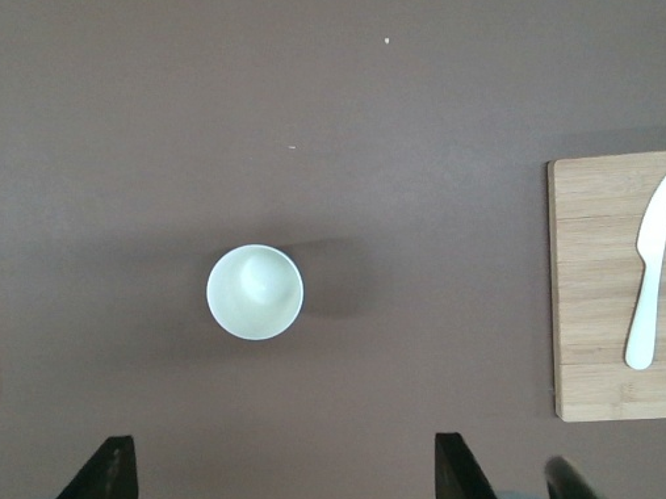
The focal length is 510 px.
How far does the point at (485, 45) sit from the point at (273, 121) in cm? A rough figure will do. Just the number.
20
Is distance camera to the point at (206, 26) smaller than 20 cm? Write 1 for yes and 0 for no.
0
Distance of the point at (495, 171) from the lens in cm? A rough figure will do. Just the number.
46
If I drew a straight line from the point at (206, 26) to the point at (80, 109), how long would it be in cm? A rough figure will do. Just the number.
14
